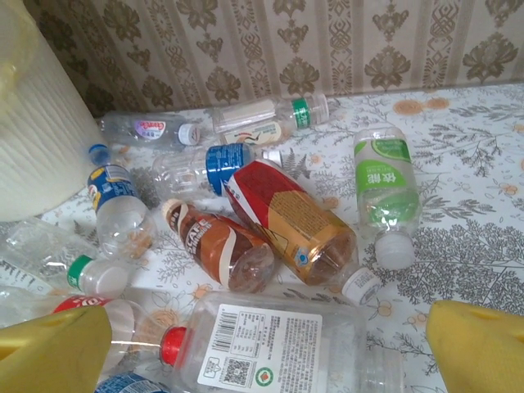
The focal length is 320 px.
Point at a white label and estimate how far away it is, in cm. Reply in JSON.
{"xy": [263, 350], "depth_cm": 23.4}
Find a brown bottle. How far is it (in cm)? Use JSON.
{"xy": [233, 255], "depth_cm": 28.0}
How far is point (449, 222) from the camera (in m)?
0.327
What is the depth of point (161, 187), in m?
0.389
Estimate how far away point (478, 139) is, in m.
0.394
